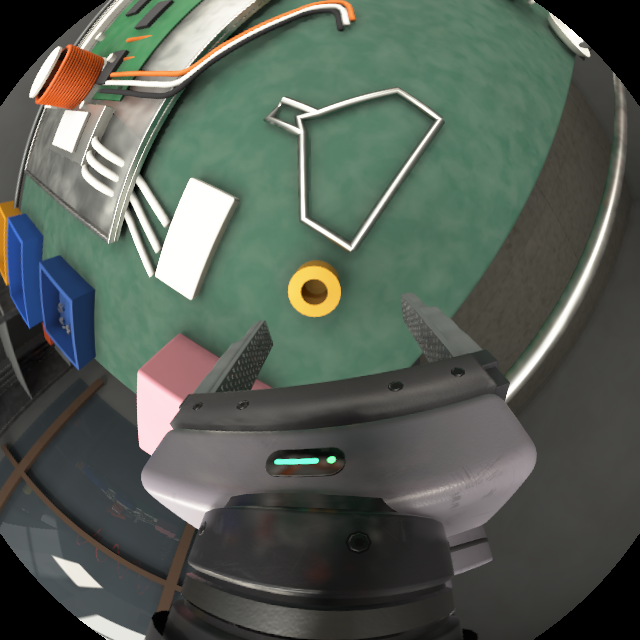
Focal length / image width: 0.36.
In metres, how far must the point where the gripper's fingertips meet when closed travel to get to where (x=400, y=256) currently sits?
0.202

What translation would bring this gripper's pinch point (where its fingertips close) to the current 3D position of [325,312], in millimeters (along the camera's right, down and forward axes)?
(-4, -11, 128)

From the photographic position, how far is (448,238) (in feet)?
1.008

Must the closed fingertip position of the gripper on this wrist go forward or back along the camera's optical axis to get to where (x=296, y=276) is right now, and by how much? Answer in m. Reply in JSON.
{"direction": "forward", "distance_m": 0.110}

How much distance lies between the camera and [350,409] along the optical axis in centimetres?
6.1

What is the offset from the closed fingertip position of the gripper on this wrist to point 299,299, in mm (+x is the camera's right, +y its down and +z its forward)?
(-39, -28, 122)

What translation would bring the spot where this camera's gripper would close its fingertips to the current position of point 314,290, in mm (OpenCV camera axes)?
(-20, -46, 168)

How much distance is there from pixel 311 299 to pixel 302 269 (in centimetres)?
5.3

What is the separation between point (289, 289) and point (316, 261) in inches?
2.35

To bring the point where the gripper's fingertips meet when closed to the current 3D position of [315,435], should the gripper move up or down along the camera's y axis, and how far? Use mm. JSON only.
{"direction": "down", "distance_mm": 29}

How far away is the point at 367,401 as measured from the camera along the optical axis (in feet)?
0.205

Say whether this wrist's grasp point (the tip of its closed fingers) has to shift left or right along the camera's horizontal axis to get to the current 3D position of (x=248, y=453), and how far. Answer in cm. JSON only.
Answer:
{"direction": "left", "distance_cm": 3.0}

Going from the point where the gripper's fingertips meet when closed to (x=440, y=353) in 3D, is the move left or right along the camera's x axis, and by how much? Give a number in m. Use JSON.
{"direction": "right", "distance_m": 0.048}

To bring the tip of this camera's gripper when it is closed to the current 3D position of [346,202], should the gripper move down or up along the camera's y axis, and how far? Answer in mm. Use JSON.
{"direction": "up", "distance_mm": 167}

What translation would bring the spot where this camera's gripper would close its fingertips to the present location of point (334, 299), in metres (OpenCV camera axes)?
(0.008, -0.028, 0.120)

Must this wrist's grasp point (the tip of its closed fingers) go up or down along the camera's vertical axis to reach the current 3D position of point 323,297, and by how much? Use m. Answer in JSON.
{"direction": "up", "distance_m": 0.032}

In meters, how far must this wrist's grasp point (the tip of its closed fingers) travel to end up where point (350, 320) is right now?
0.189

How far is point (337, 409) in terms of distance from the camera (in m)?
0.062

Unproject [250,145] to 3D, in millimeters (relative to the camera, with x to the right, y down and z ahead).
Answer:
(-103, -260, 266)

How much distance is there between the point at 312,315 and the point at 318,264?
70 millimetres
